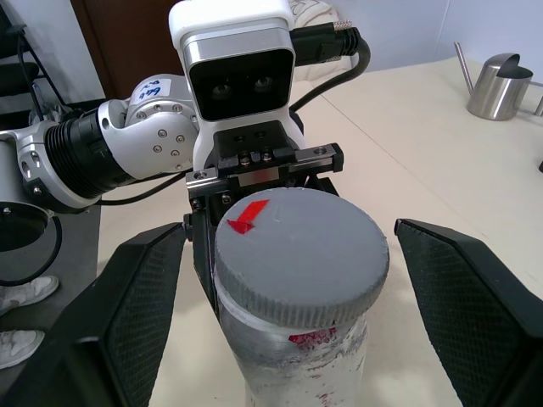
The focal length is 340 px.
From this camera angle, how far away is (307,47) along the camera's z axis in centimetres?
14.7

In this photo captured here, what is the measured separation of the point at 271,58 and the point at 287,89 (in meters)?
0.023

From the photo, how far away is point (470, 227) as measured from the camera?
374 mm

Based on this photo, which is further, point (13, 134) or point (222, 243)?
point (13, 134)

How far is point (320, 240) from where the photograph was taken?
9.7 cm

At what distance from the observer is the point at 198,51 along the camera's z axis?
0.123 meters

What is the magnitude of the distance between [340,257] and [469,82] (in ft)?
2.163

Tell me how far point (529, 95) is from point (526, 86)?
0.071 ft

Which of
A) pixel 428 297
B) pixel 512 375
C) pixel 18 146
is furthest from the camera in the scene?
pixel 18 146

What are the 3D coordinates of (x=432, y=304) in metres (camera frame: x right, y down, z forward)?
(0.042, 0.027, 0.085)

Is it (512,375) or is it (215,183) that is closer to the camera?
(512,375)

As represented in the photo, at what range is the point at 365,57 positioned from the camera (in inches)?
6.40

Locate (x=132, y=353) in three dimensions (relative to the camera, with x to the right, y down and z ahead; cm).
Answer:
(-2.6, 2.9, 6.4)

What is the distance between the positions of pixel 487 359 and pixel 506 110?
627 millimetres

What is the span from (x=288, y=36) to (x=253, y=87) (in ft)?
0.085

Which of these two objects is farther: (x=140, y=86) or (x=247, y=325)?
(x=140, y=86)

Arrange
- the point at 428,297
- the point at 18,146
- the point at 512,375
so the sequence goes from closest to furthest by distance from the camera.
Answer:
the point at 512,375 < the point at 428,297 < the point at 18,146

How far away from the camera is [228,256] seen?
0.305 feet

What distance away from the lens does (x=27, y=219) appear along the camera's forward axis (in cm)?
22.8

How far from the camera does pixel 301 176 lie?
0.549 ft

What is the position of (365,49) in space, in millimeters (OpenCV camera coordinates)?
(46, -70, 157)

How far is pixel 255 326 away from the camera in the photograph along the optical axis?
0.287 feet

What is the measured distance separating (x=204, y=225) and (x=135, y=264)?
0.079m
